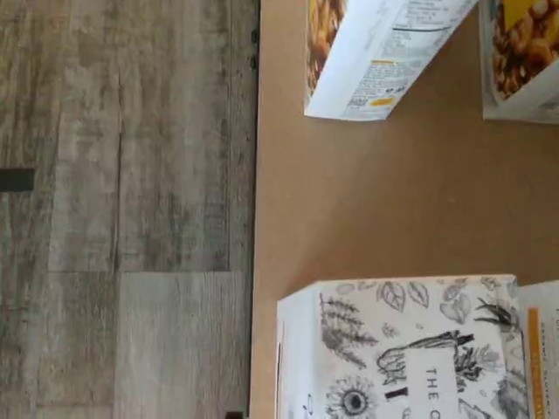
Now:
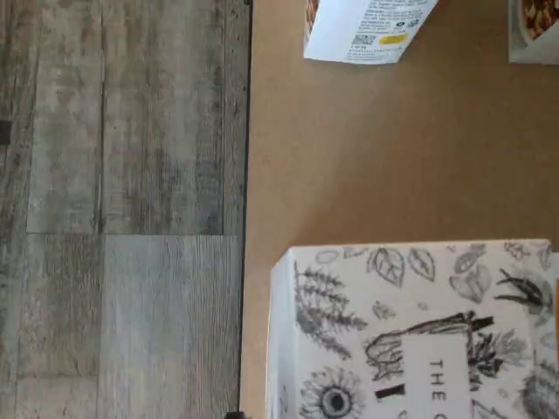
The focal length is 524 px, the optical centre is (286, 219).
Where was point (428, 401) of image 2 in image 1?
[425, 400]
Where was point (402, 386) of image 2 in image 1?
[405, 388]
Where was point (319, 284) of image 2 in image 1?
[339, 310]
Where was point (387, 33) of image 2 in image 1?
[378, 97]
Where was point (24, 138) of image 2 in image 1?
[46, 184]
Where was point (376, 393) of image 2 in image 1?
[386, 394]
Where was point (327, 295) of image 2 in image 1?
[346, 319]
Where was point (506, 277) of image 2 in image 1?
[482, 303]
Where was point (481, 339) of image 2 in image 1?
[465, 351]
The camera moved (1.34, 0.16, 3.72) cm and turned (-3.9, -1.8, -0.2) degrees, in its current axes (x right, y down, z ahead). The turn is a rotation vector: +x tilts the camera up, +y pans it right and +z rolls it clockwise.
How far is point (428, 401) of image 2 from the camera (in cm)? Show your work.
In image 1: (425, 400)
Lens distortion: small
With the camera's turn undone = (425, 400) rotated by (3.9, 1.8, 0.2) degrees = (439, 363)
Shift in y = 363 - 401 = -38 px
Pixels from centre = 363 - 219 = 144 px
Depth = (focal length * move down - pixels from centre * move ahead) / shift = (524 * 0.16 - 144 * 3.72) / (-38) = (83.84 - 535.68) / (-38) = -451.84 / (-38) = 11.9 cm
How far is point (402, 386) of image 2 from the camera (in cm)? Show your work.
In image 1: (405, 388)
Lens distortion: small
With the camera's turn undone = (405, 388) rotated by (3.9, 1.8, 0.2) degrees = (419, 351)
Shift in y = 351 - 386 = -35 px
Pixels from centre = 351 - 219 = 132 px
Depth = (focal length * move down - pixels from centre * move ahead) / shift = (524 * 0.16 - 132 * 3.72) / (-35) = (83.84 - 491.04) / (-35) = -407.2 / (-35) = 11.6 cm
